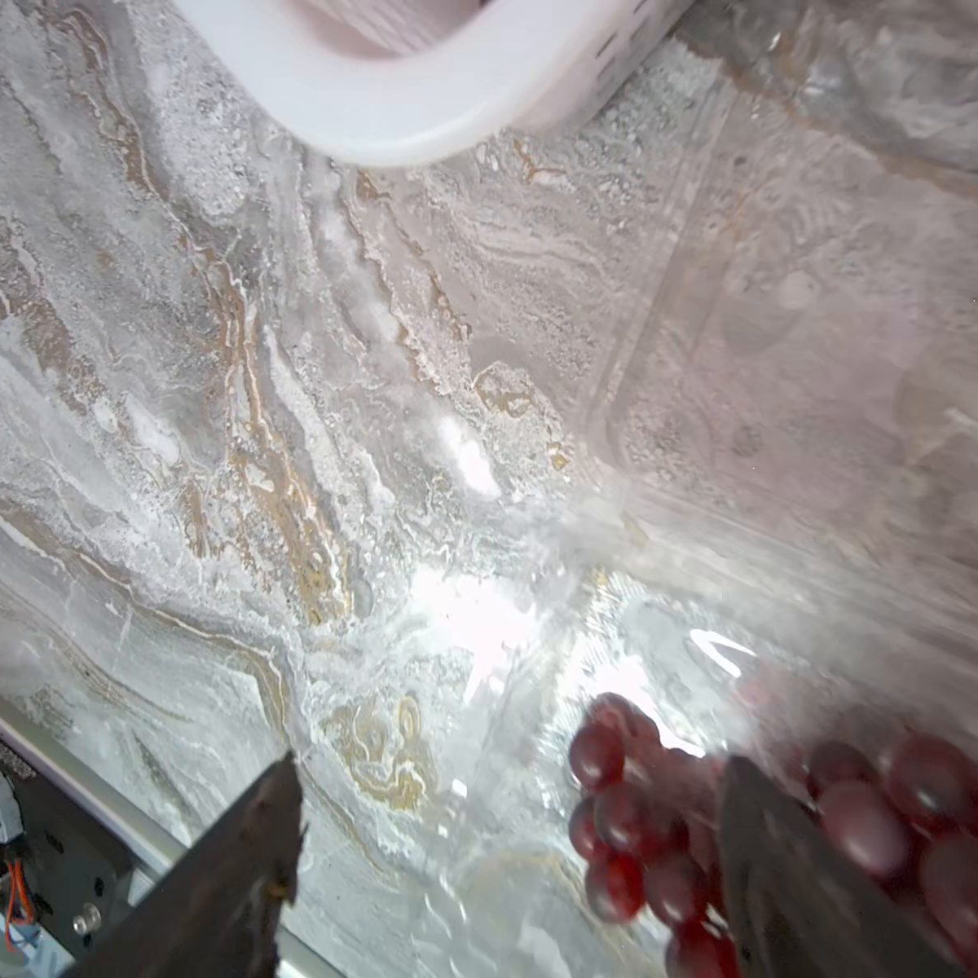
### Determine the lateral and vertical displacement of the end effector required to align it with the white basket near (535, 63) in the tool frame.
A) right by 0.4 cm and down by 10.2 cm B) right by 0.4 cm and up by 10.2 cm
B)

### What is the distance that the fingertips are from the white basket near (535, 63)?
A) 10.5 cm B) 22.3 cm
A)

